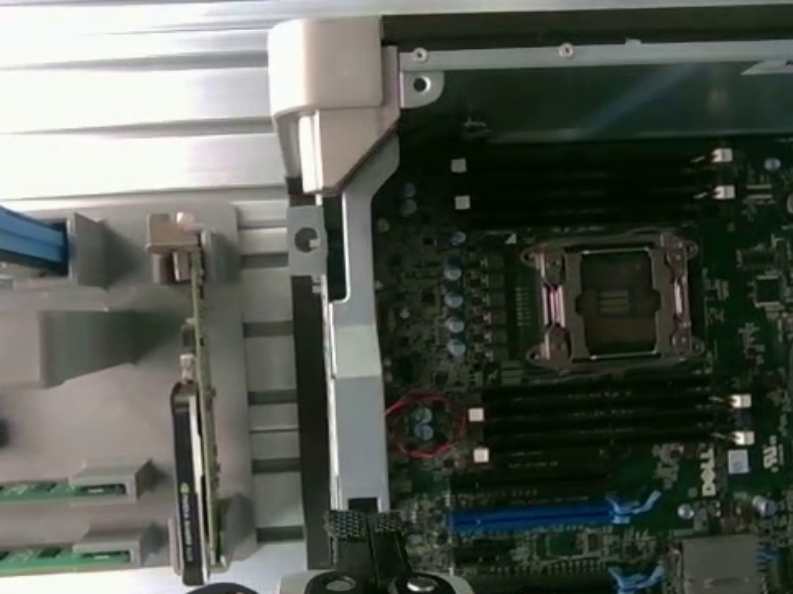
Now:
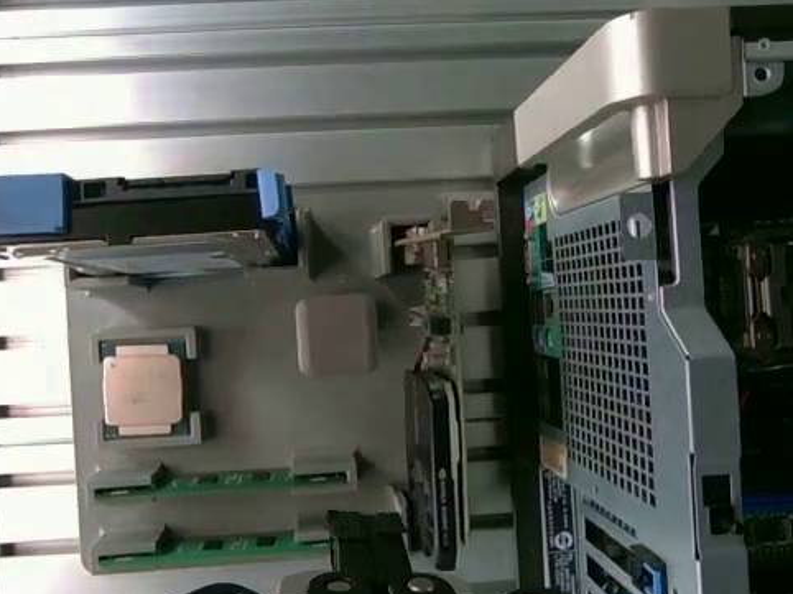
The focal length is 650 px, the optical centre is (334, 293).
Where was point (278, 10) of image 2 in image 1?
[78, 18]
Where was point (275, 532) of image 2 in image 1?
[65, 543]
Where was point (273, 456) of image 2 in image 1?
[64, 467]
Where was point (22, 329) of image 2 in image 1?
out of view
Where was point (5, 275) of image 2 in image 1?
out of view
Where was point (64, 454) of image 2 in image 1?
out of view
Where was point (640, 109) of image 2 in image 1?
[303, 120]
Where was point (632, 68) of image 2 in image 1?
[287, 79]
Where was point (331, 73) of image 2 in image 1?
[130, 80]
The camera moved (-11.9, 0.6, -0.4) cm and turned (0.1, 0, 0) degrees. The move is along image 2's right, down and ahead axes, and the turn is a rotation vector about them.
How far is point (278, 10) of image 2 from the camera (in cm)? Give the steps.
Same point in image 1: (78, 18)
Lens distortion: small
With the camera's turn undone = (78, 18) rotated by (-0.1, 0, 0) degrees = (78, 19)
Shift in x = 78 − 278 = -200 px
Pixels from centre = 78 − 334 = -256 px
Depth = (focal length × move right − pixels from centre × move ahead) ÷ shift = (650 × (-11.9) − (-256) × (-0.4)) ÷ (-200) = (-7735 − 102.4) ÷ (-200) = -7837.4 ÷ (-200) = 39.2 cm
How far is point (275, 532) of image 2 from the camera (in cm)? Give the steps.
Same point in image 1: (65, 543)
Lens distortion: small
With the camera's turn undone = (65, 543) rotated by (-0.1, 0, 0) degrees = (65, 544)
Shift in x = 65 − 275 = -210 px
Pixels from centre = 65 − 334 = -269 px
Depth = (focal length × move right − pixels from centre × move ahead) ÷ shift = (650 × (-11.9) − (-269) × (-0.4)) ÷ (-210) = (-7735 − 107.6) ÷ (-210) = -7842.6 ÷ (-210) = 37.3 cm
